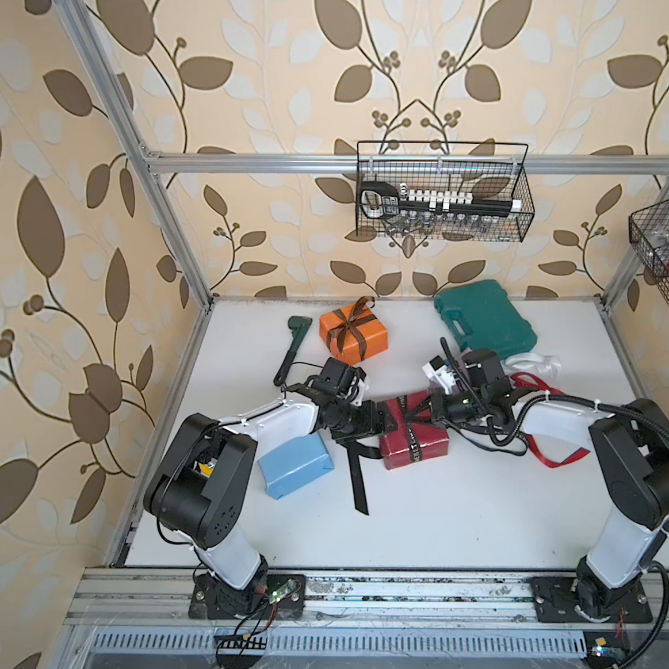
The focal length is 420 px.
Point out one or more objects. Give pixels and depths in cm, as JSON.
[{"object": "green plastic tool case", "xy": [481, 314], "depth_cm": 113.2}]
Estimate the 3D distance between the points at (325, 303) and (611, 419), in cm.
85.6
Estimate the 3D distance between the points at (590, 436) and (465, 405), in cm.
29.6
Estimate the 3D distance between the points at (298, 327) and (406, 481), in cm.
49.7
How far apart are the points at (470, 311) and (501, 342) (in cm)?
13.2
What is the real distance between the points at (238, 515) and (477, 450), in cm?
57.0
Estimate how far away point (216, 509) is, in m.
0.459
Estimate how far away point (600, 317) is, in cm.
119.6
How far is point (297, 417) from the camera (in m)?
0.617
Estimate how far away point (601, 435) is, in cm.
49.7
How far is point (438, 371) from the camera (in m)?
0.866
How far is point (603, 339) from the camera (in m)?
1.139
